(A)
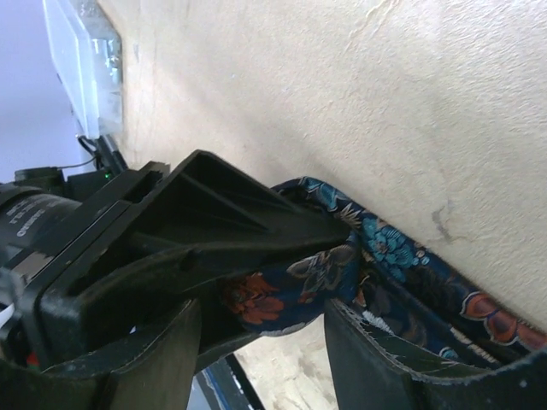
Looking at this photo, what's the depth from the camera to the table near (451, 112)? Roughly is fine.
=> 13 centimetres
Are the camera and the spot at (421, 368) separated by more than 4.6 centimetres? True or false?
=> True
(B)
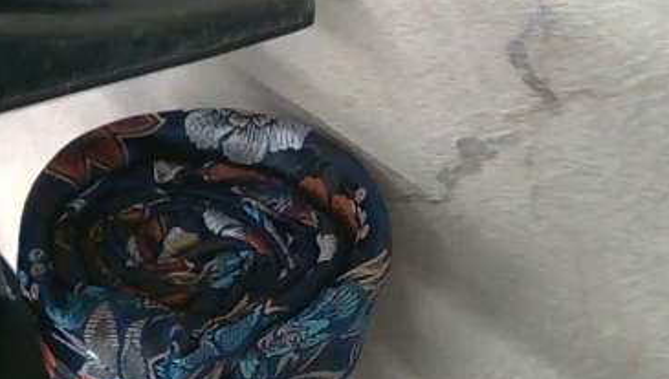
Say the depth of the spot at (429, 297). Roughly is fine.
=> 16 centimetres
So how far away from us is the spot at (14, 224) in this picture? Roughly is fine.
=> 36 centimetres
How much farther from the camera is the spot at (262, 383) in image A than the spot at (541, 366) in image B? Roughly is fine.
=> 16 centimetres
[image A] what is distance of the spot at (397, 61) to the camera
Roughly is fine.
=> 14 centimetres
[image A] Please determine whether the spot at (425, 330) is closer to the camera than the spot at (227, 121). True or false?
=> True
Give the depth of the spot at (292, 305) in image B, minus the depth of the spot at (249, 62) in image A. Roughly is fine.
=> -7 centimetres
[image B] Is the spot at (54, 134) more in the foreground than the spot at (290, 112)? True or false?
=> False
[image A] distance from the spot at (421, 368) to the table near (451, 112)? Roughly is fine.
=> 9 centimetres
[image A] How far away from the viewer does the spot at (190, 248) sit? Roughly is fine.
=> 13 centimetres
